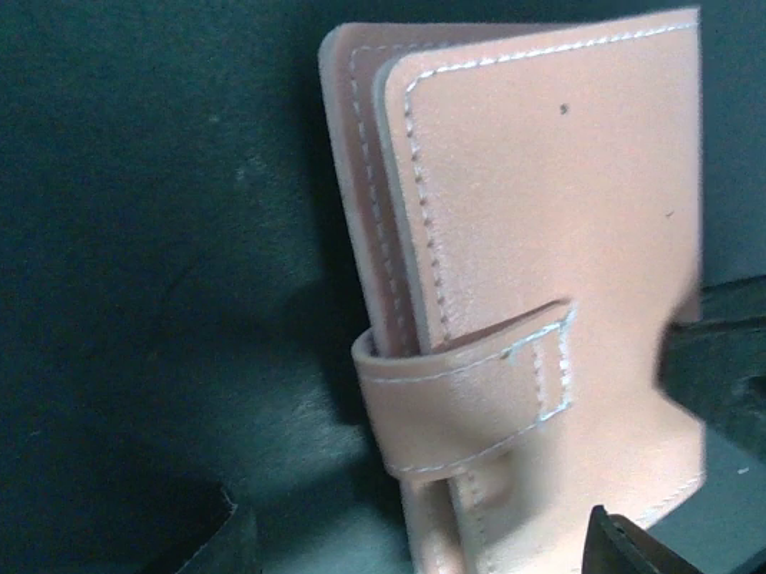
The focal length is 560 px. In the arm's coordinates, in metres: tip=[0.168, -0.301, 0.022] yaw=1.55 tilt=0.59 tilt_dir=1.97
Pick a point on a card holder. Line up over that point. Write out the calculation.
Card holder: at (517, 161)
Spot straight below the gripper: (412, 533)
Gap right in the picture: about 0.013 m
Gap up in the picture: about 0.062 m
Picture right, in the arm's axes = (cos(yaw), sin(yaw)) = (cos(1.55), sin(1.55)) = (0.021, 1.000)
Picture up, in the arm's axes = (-sin(yaw), cos(yaw)) = (-1.000, 0.021)
Move = gap right * picture right + gap up * picture up = 0.013 * (0.021, 1.000) + 0.062 * (-1.000, 0.021) = (-0.062, 0.014) m
Goal = tip + move = (0.168, -0.301) + (-0.062, 0.014) = (0.106, -0.287) m
Distance to move = sqrt((-0.062)^2 + 0.014^2) = 0.064 m
Already lined up (within 0.02 m)? 0.064 >= 0.02, so no
